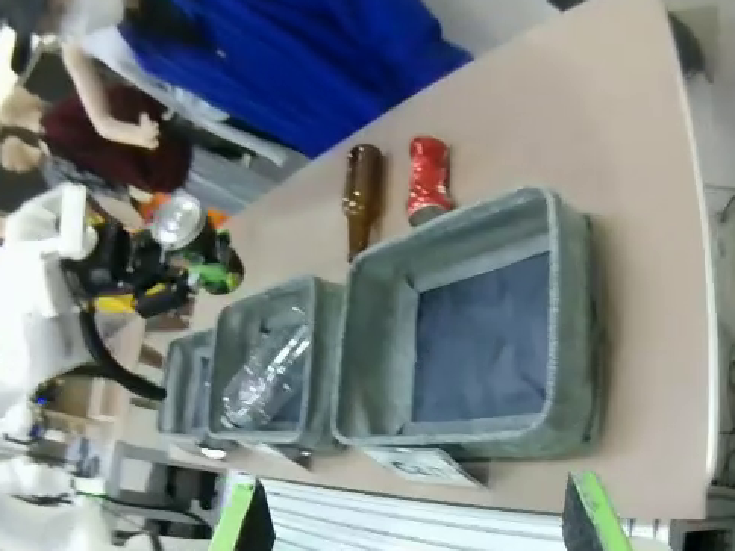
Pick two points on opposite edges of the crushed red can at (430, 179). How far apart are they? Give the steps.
Actual size ≈ 4.9 cm
Opposite edges: (409, 179), (447, 179)
Apparent size = 447 - 409 = 38 px
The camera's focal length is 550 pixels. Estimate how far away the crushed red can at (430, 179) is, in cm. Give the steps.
Distance = focal length · actual size / apparent size = 550 · 4.9 / 38 = 70.9 cm
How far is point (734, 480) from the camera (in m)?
1.071
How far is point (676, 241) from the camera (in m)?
0.443
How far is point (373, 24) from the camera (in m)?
0.769
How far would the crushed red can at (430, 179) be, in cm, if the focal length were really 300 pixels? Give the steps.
Distance = focal length · actual size / apparent size = 300 · 4.9 / 38 = 38.7 cm
